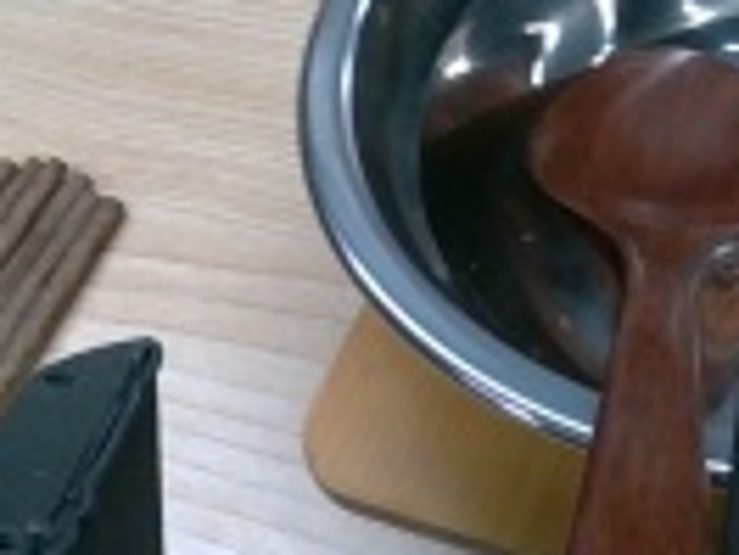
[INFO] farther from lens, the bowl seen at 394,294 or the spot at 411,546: The spot at 411,546
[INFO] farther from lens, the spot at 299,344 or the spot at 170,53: The spot at 170,53
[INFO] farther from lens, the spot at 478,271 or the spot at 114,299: The spot at 114,299
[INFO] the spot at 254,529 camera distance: 19.0 centimetres
